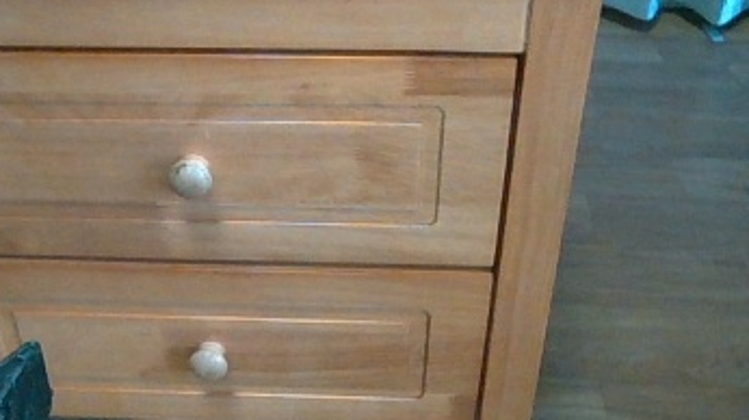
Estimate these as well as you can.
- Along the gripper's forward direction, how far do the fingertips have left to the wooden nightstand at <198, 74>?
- It's 36.7 centimetres.
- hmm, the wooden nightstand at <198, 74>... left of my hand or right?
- Left!
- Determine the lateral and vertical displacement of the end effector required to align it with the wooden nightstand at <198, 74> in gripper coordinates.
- It's 7.6 centimetres left and 12.5 centimetres down in the gripper's frame.
